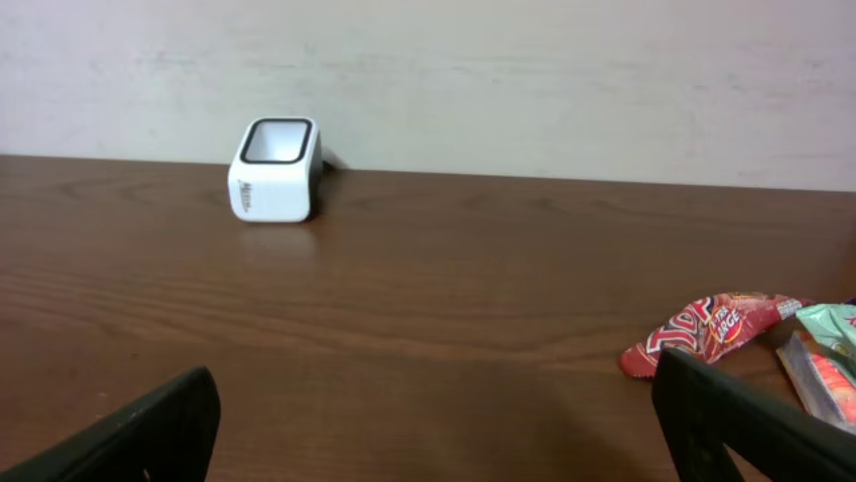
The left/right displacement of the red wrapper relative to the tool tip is 22.0 cm right.
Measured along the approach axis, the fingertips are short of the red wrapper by 19.7 cm.
